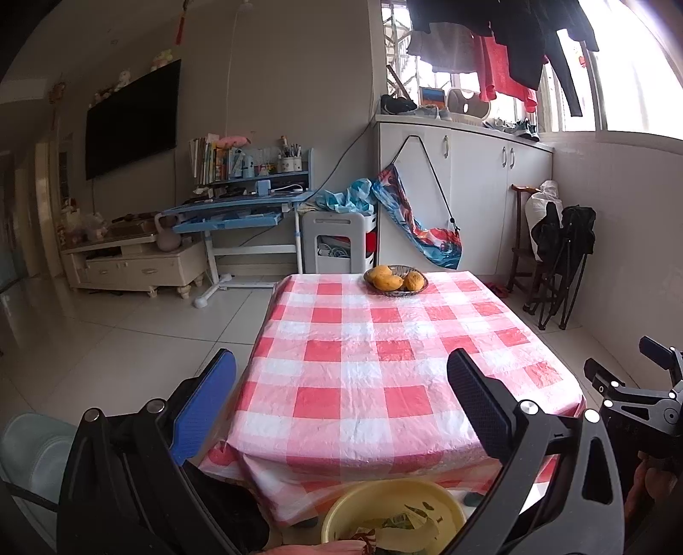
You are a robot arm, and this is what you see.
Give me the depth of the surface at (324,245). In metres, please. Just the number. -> 1.44
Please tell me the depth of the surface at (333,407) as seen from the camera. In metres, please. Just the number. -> 0.29
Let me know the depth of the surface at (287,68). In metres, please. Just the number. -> 1.24
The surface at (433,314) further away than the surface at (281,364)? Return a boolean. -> True
